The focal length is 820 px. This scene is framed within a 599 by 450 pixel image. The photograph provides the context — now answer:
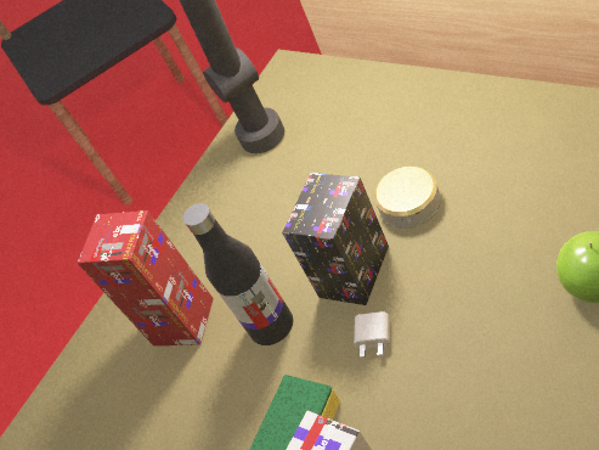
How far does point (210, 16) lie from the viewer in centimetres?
106.4

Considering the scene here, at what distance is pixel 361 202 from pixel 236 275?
17.3 cm

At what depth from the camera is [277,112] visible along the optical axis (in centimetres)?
130.8

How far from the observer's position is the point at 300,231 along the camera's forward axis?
0.945 m

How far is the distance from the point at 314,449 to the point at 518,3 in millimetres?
749

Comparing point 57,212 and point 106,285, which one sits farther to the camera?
point 57,212

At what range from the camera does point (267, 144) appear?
1245 mm

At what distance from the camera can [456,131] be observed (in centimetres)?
115.6

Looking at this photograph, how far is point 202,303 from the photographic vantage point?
3.556 feet

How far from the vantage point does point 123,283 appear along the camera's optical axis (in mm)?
979

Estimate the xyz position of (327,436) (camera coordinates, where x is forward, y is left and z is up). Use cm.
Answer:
(83.3, -2.8, -21.3)

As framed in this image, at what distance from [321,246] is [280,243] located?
19.8cm

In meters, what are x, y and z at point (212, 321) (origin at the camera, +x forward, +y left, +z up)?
(1.092, 0.114, -0.127)

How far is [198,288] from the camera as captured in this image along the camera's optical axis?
107.7cm

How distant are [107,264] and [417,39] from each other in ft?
2.311
